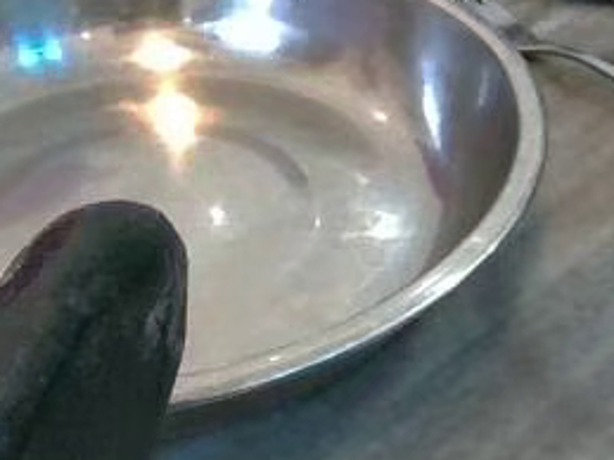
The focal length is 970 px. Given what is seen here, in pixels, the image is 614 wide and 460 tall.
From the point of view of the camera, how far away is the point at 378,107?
0.225 meters

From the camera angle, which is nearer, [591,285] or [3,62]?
[591,285]

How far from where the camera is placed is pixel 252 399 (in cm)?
15.6

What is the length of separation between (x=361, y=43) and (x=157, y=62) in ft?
0.163

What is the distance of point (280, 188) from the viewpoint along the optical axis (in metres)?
0.213

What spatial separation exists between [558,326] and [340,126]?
73 millimetres

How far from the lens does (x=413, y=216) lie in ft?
0.651

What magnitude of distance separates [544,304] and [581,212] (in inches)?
1.27

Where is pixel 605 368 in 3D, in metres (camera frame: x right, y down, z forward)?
(0.054, 0.025, 0.170)

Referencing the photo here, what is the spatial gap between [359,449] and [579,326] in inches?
2.00

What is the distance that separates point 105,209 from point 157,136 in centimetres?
12.9

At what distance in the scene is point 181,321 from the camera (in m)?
0.108

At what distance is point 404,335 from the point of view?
0.584ft

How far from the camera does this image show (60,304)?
0.079 m

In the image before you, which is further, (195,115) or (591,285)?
(195,115)

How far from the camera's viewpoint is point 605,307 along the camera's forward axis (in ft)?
0.598

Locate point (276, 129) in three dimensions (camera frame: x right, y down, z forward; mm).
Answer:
(-7, -23, 226)

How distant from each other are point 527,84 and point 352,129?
45 millimetres

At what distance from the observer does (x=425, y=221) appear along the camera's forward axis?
0.644 feet

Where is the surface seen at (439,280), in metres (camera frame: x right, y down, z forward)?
(0.020, 0.008, 0.146)
